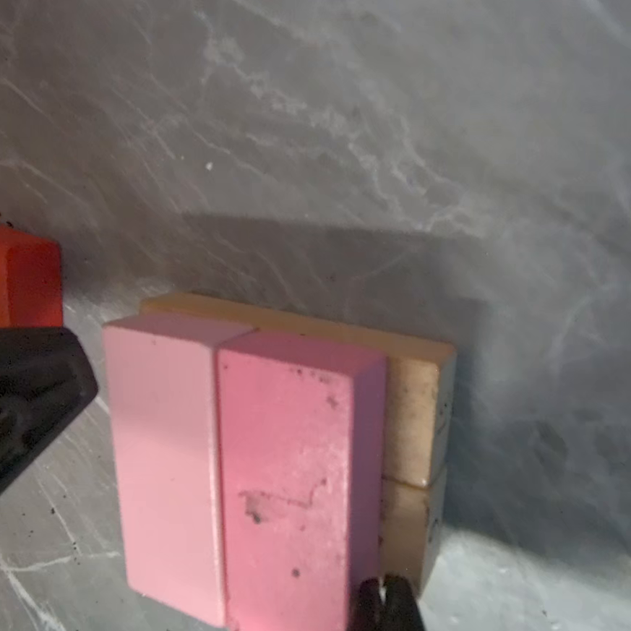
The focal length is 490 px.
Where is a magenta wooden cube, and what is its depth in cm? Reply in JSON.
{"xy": [301, 391], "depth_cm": 8.4}
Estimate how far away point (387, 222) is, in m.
0.10
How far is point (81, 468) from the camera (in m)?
0.16
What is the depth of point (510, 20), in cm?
8.7
